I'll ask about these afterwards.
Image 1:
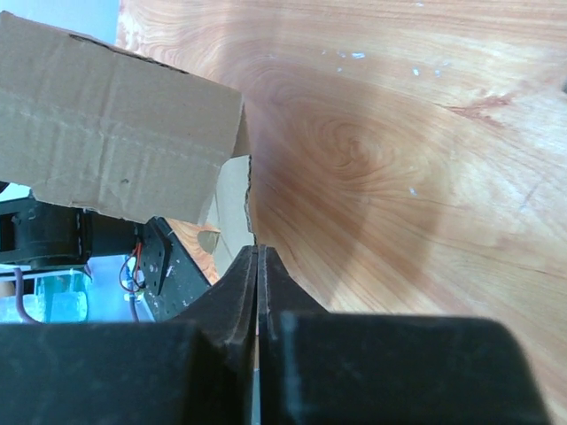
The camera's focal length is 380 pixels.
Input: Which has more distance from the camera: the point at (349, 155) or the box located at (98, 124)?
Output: point at (349, 155)
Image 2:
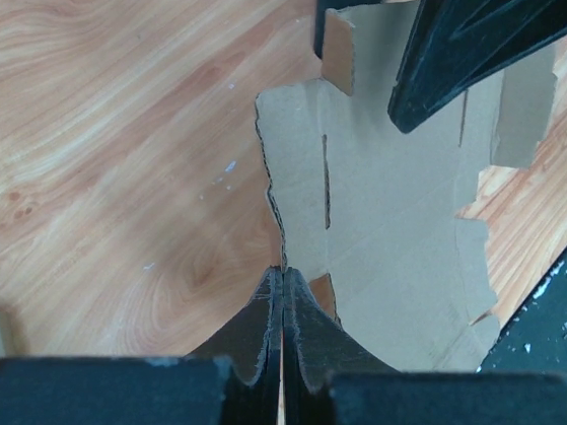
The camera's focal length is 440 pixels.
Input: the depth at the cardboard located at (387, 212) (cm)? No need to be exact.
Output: 23
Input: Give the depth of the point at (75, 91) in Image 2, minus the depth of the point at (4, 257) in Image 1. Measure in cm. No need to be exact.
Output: -10
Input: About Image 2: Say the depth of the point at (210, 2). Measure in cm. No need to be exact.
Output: 29
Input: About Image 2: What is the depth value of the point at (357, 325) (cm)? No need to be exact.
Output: 24
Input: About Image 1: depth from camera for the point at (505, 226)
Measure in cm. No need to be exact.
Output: 15
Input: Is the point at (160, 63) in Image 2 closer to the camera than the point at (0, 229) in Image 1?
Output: yes
